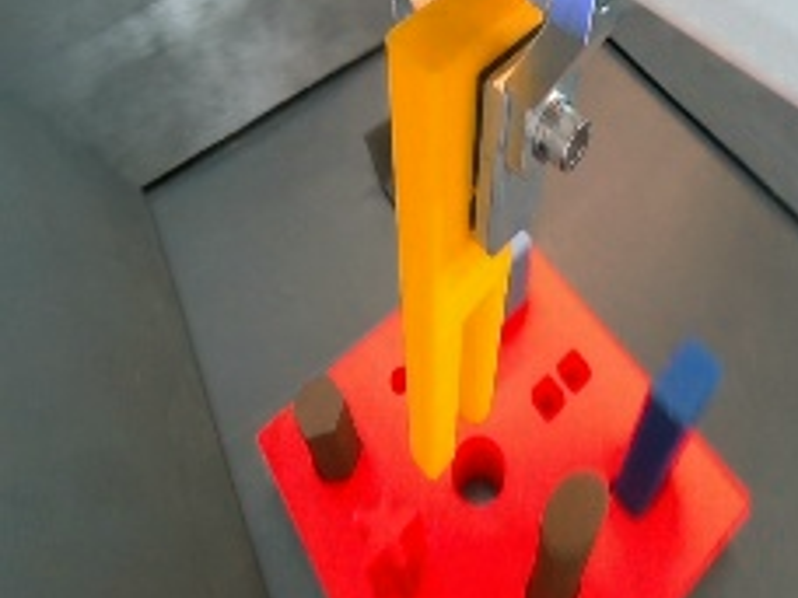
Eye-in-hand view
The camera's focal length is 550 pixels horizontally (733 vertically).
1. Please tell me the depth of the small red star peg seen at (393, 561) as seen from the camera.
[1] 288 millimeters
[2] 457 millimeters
1
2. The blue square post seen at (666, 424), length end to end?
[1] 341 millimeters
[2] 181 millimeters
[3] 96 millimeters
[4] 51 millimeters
3
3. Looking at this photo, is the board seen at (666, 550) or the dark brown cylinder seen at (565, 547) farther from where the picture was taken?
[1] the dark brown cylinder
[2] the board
2
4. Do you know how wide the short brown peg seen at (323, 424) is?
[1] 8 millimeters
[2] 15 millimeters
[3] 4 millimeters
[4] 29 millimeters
4
